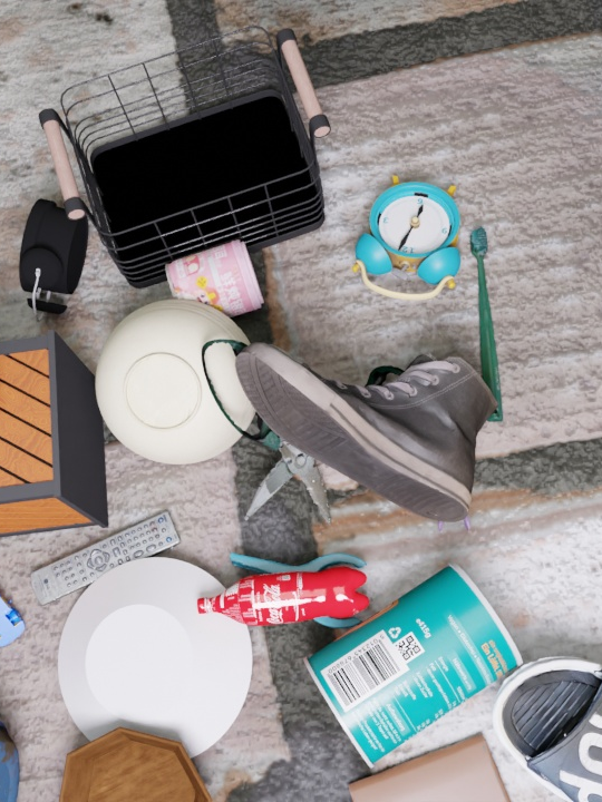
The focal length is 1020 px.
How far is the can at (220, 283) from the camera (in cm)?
95.0
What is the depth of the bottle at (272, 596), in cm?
84.8
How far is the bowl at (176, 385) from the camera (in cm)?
89.2
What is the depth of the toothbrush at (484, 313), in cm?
94.2
